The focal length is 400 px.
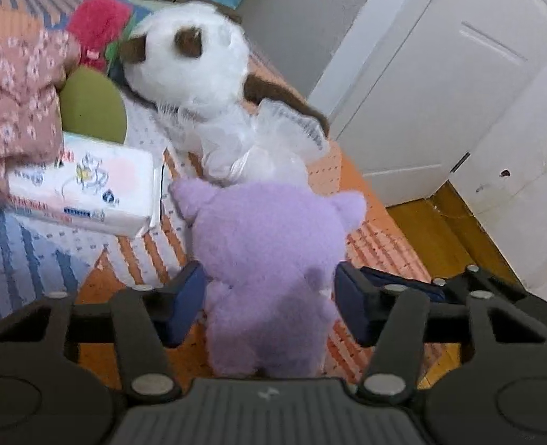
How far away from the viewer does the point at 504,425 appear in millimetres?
49

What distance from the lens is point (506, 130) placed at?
125.1 centimetres

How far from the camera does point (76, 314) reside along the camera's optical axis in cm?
8.4

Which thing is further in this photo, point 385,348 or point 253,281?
point 253,281

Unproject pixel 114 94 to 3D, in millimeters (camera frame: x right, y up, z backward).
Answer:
(-84, 67, -190)

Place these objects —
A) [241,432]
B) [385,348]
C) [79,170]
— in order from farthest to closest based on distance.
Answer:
[79,170] > [385,348] > [241,432]

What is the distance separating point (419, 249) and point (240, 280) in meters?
1.314

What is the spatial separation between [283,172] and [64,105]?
120mm

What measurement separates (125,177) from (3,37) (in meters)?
0.146

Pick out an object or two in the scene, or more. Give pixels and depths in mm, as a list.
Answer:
- white-and-brown plush dog [202, 78]: 209 mm
- purple plush toy [267, 270]: 173 mm
- tissue pack [92, 190]: 168 mm

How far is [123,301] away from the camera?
0.094 m

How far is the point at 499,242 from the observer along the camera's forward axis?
54.68 inches

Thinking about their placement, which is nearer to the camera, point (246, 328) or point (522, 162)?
point (246, 328)

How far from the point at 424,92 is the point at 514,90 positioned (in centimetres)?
54.1

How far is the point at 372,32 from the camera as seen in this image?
602 mm

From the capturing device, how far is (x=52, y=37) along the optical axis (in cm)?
15.9

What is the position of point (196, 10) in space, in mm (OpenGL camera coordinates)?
(-47, 127, -212)

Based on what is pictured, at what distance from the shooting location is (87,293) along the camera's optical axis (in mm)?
159
